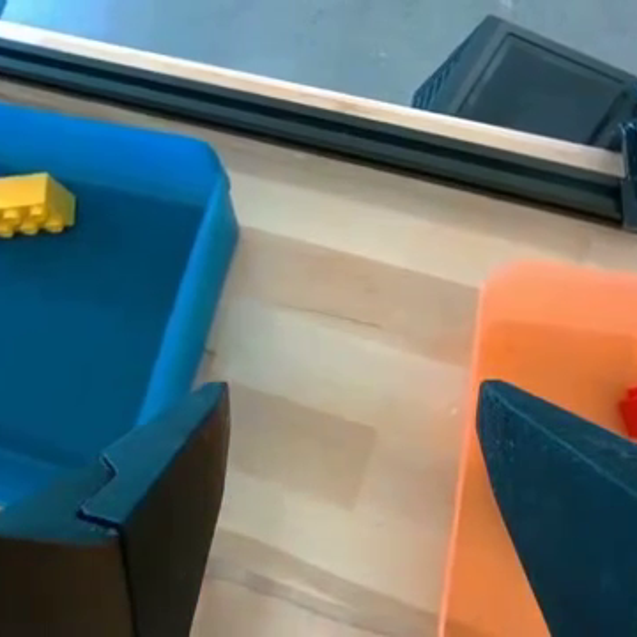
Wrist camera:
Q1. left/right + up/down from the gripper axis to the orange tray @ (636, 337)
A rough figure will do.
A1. It's 15 cm right and 6 cm down in the gripper's frame.

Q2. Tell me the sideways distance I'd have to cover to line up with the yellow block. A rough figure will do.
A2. Should be 18 cm left.

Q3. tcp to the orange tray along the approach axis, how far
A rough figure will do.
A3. Estimated 17 cm.

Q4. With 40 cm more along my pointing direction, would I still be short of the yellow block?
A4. no

